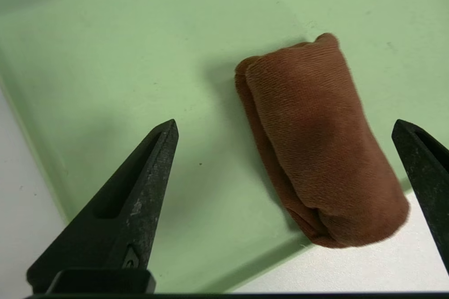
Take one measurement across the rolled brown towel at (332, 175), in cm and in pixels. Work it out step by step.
Real size ≈ 12.5 cm
Edges: (277, 50), (363, 245)
Apparent size = sqrt((363 - 277)^2 + (245 - 50)^2) = 213 px
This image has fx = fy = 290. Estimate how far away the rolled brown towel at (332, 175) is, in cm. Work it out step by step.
Distance from the camera = focal length * real size / apparent size = 290 * 12.5 / 213 = 17.0 cm
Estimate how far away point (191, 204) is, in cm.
19.9
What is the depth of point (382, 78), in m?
0.24
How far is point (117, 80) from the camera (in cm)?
19.3
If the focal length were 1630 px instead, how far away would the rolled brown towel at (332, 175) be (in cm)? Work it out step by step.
Distance from the camera = focal length * real size / apparent size = 1630 * 12.5 / 213 = 95.7 cm
